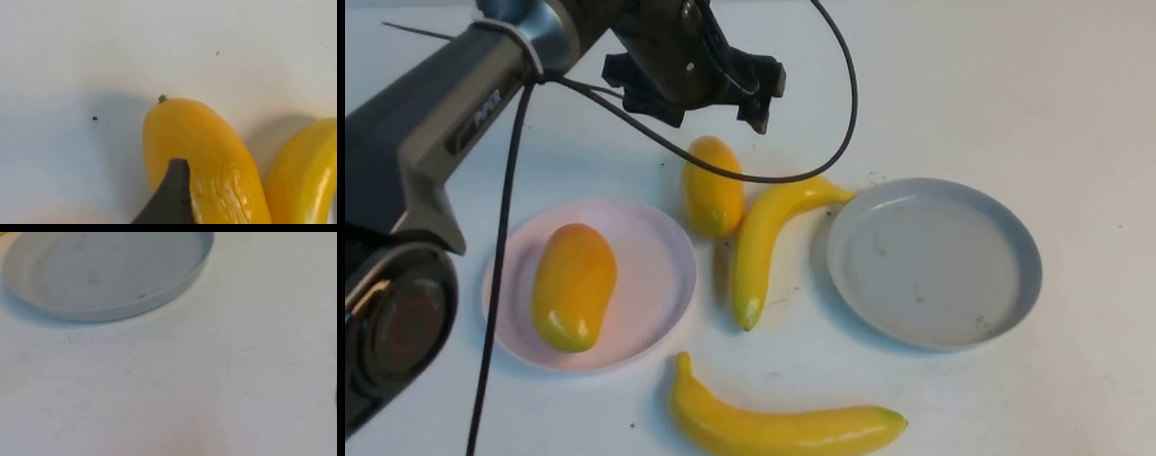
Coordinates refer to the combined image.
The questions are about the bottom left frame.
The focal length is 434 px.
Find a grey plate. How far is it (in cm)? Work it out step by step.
Location: (161, 277)
Edge pixels: (2, 279), (213, 237)
Apparent size = sqrt((213 - 2)**2 + (279 - 237)**2) = 215 px
Physical size ~ 19.2 cm
Depth = focal length * physical size / apparent size = 434 * 19.2 / 215 = 38.8 cm
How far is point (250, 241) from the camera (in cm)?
43.3
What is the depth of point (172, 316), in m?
0.353
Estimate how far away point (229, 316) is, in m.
0.349
